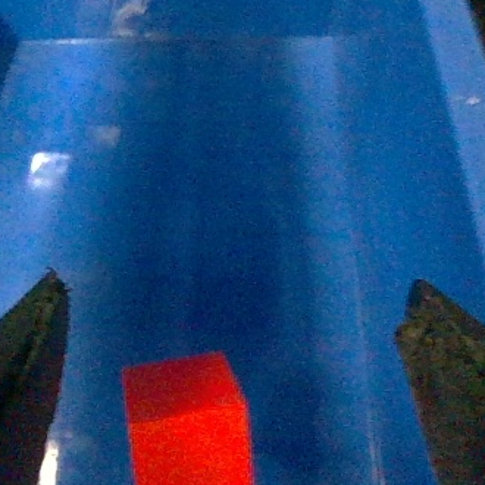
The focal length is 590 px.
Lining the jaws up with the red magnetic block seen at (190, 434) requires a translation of 0.8 centimeters left and 8.2 centimeters down.
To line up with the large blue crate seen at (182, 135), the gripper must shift left.
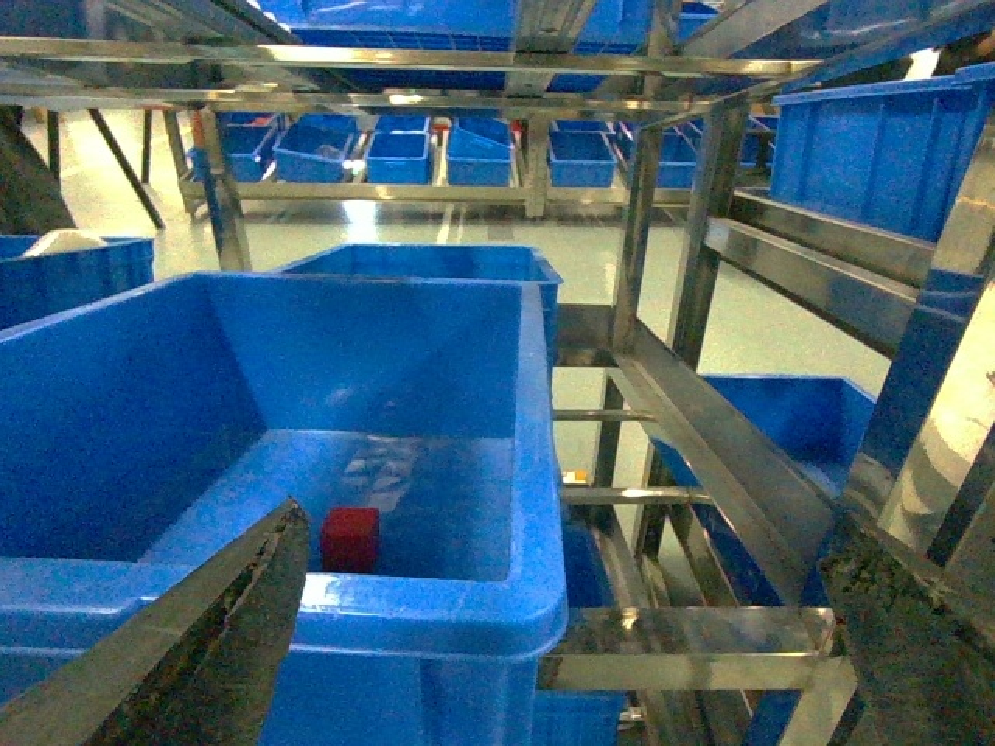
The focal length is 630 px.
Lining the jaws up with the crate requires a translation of 3.2 centimeters left and 7.2 centimeters down.
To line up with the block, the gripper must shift left.
